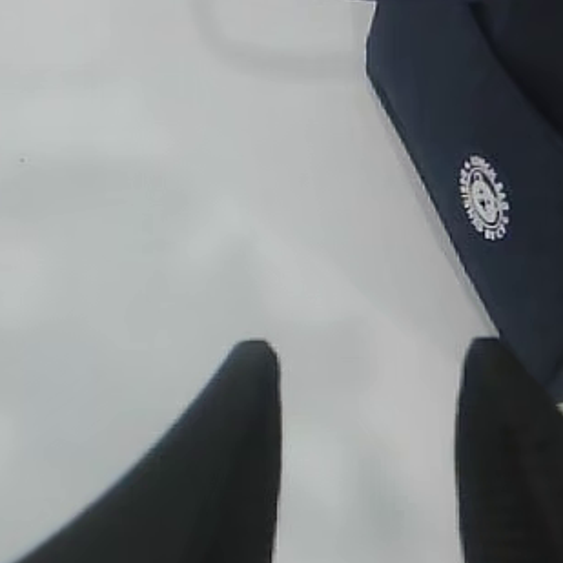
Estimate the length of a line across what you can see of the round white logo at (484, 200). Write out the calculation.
Physical size ≈ 3.4 cm
Opposite edges: (472, 158), (496, 240)
Size in the image = sqrt((496 - 472)^2 + (240 - 158)^2) = 85 px
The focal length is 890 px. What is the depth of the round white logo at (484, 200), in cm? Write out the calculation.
Distance = focal length * physical size / size in the image = 890 * 3.4 / 85 = 35.6 cm
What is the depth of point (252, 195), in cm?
42.7
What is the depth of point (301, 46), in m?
0.49
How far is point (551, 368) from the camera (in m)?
0.35
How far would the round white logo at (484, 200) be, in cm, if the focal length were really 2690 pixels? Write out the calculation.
Distance = focal length * physical size / size in the image = 2690 * 3.4 / 85 = 107.6 cm
